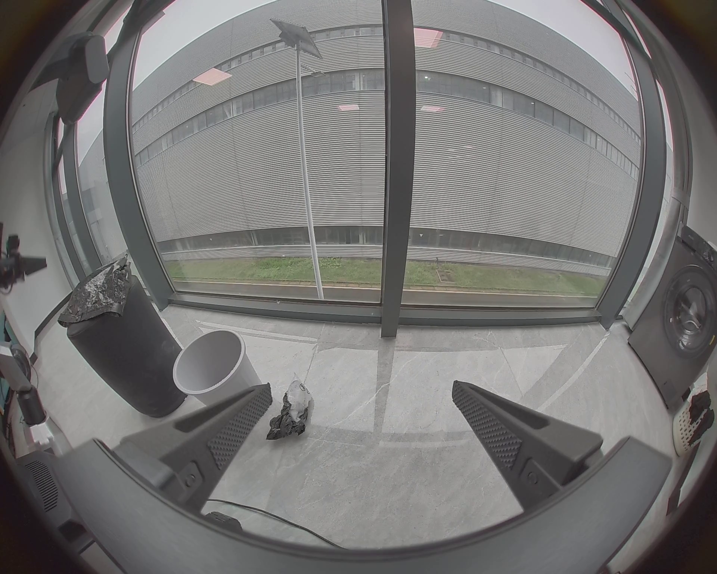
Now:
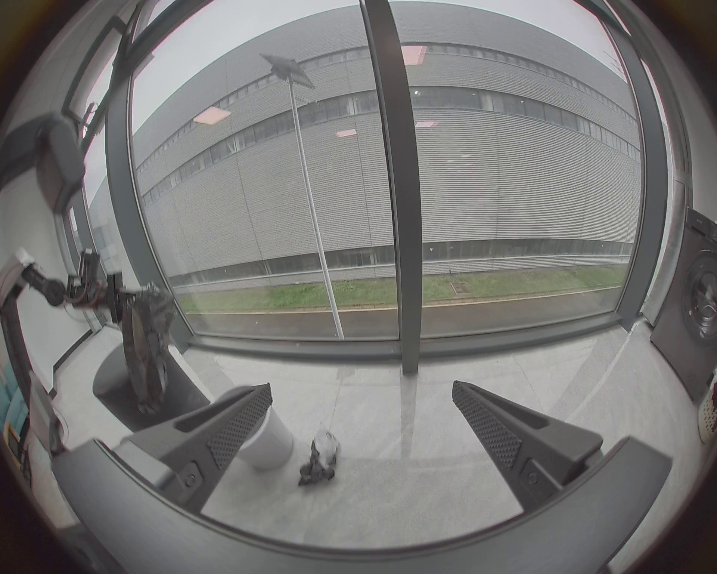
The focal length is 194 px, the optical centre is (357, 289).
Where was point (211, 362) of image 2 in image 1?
[189, 318]
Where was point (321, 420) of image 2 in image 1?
[296, 373]
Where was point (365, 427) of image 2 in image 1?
[340, 385]
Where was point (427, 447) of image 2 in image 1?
[401, 409]
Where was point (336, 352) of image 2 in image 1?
[316, 312]
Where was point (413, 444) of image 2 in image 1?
[387, 405]
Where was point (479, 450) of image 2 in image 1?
[452, 416]
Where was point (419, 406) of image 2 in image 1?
[395, 368]
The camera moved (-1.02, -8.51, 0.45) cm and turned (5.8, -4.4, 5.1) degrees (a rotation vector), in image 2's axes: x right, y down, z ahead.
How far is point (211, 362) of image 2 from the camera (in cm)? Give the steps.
Match in image 1: (189, 318)
Lens distortion: too large to triangulate
Estimated depth ~ 94.3 cm
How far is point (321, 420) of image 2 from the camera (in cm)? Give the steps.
Match in image 1: (296, 373)
Lens distortion: too large to triangulate
Estimated depth ~ 63.1 cm
